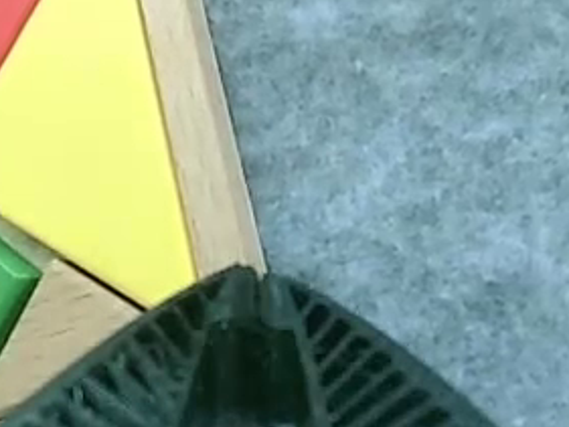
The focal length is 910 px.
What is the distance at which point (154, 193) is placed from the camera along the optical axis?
0.533 feet

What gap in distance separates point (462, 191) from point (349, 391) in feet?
0.181

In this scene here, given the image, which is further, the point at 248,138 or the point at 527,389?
the point at 248,138

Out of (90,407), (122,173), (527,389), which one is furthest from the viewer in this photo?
(122,173)

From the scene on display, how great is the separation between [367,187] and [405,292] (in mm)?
19

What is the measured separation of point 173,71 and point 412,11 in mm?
45

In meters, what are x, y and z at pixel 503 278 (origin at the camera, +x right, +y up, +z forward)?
(0.035, -0.010, 0.147)

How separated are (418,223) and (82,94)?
0.068m

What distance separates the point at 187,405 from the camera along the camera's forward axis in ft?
0.347

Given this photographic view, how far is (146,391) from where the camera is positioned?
4.23 inches

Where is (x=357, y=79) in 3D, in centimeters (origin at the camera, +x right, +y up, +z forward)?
(1.3, 2.4, 16.2)

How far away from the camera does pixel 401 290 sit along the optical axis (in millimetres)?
152

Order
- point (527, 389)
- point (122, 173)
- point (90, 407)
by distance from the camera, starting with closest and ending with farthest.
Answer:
1. point (90, 407)
2. point (527, 389)
3. point (122, 173)

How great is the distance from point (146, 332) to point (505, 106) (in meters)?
0.071

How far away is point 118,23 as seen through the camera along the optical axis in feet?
0.566

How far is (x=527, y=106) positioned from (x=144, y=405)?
0.082 meters

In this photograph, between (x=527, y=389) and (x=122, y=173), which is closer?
(x=527, y=389)

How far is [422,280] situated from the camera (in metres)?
0.151

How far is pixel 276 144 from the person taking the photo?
16.6 cm

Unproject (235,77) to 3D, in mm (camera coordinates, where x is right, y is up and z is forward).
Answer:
(-9, 26, 172)

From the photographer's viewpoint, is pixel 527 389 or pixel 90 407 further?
pixel 527 389

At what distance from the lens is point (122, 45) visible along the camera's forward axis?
0.171 metres

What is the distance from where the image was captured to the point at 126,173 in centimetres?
16.5
